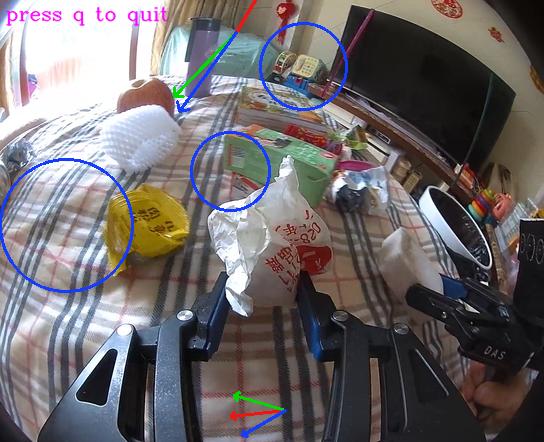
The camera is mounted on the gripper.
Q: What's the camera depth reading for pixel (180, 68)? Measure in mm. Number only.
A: 1375
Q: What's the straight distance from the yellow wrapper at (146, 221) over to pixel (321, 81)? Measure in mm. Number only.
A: 1721
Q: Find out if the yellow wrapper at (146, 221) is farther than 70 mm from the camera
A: yes
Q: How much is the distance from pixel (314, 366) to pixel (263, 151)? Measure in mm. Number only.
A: 152
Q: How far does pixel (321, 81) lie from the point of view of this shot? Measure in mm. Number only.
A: 1319
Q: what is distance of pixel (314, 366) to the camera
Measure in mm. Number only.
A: 110
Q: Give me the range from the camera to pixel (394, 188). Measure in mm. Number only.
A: 281
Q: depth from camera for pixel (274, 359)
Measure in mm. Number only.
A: 111
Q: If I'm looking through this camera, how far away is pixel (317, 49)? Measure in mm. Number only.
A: 1307
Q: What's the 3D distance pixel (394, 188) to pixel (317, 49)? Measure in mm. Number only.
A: 1807
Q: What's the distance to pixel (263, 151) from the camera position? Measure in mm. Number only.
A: 145
